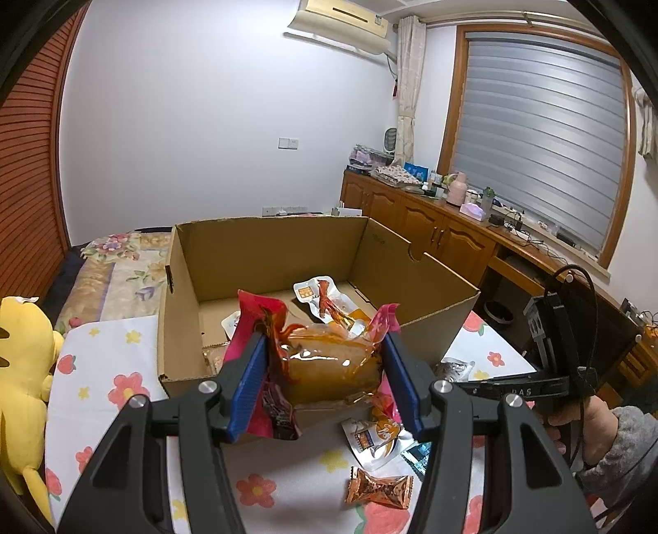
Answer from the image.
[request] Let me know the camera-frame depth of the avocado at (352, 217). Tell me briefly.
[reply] I don't see the avocado anywhere in the frame.
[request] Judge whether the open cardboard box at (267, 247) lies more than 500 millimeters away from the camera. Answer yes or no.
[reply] no
